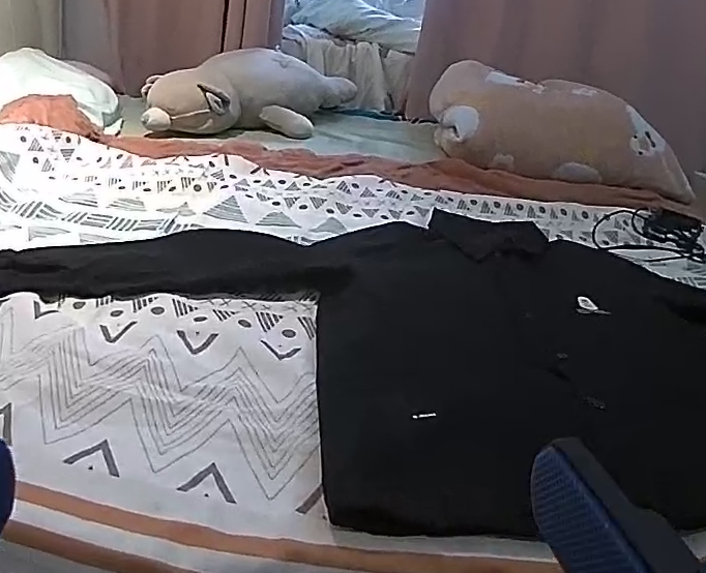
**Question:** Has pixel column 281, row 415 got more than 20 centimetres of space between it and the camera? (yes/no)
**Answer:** yes

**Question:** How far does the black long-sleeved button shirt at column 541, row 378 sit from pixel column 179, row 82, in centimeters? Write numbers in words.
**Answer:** one hundred fifteen centimetres

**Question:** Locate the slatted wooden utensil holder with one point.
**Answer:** not in view

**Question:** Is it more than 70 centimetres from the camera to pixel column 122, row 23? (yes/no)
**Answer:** yes

